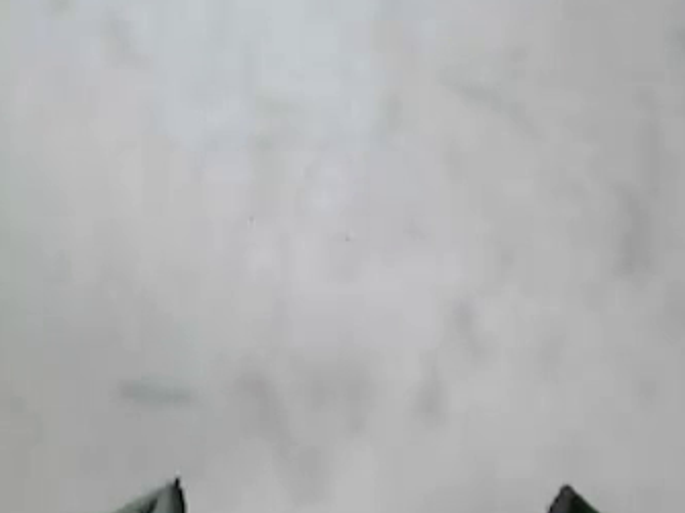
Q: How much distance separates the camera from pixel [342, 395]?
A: The camera is 15.9 cm from pixel [342, 395].
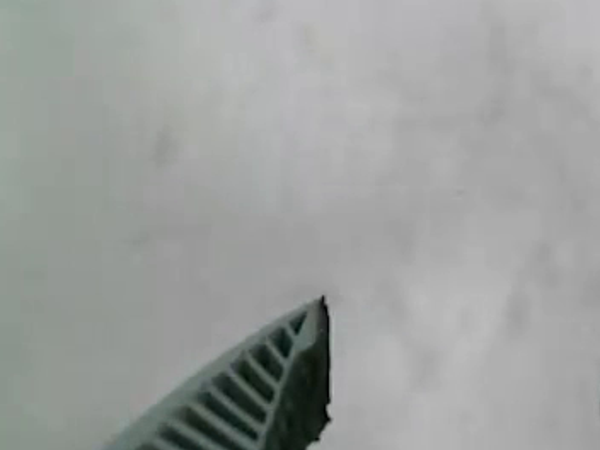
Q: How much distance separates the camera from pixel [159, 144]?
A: The camera is 19.7 cm from pixel [159, 144].
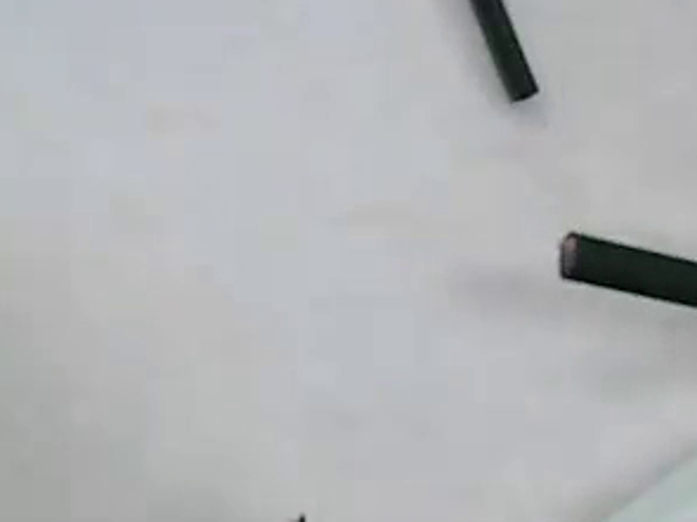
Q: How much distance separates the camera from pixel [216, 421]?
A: The camera is 17.0 cm from pixel [216, 421].
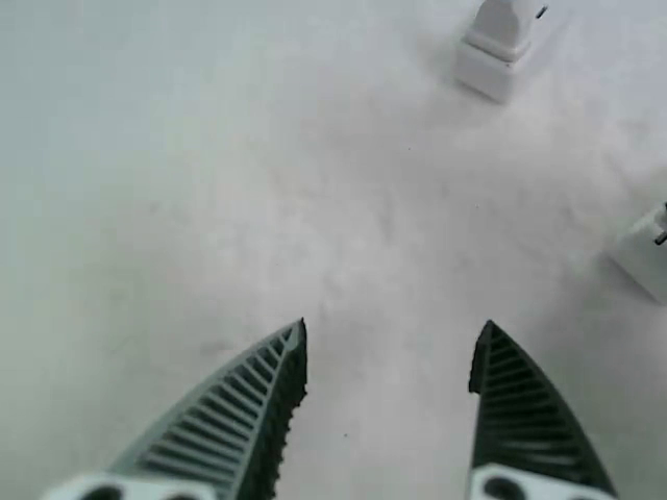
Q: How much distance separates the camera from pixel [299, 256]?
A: The camera is 19.8 cm from pixel [299, 256].
